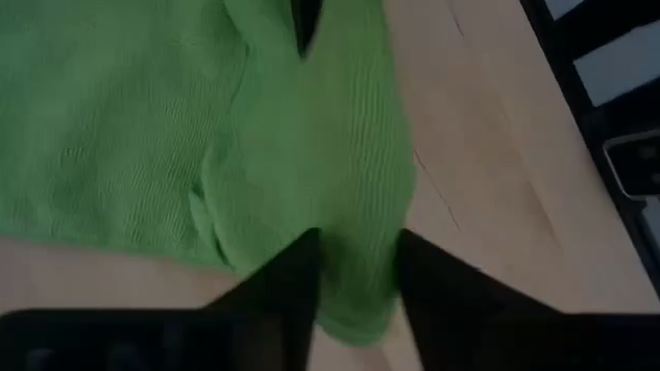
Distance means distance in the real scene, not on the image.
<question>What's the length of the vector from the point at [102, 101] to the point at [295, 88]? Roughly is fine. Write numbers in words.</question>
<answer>Nine centimetres.</answer>
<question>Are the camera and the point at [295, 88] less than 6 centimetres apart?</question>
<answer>No.</answer>
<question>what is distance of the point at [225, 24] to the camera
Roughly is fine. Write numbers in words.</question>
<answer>Sixteen centimetres.</answer>
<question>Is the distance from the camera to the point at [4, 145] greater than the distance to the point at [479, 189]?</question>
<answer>No.</answer>
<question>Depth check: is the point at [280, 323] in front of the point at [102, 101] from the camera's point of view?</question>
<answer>Yes.</answer>
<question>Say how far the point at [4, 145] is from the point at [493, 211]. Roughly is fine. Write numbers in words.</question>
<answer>Twenty-five centimetres.</answer>
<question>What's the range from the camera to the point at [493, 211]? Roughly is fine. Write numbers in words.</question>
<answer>Twenty-one centimetres.</answer>
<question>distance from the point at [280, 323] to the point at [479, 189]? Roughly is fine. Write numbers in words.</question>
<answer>Eighteen centimetres.</answer>
